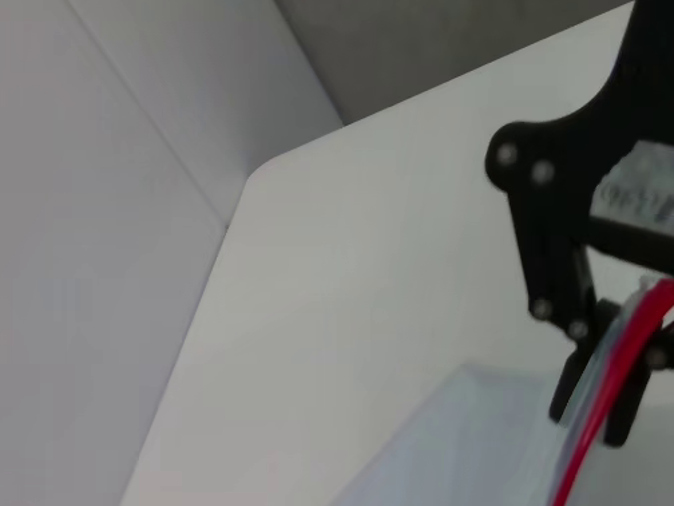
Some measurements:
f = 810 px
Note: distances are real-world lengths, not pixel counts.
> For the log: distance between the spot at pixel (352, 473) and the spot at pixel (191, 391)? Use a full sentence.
Going straight from the spot at pixel (352, 473) to the spot at pixel (191, 391) covers 170 mm.
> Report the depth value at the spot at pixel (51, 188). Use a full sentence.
Along the camera's viewing axis, the spot at pixel (51, 188) is 515 mm out.
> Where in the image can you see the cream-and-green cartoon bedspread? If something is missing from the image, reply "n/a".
n/a
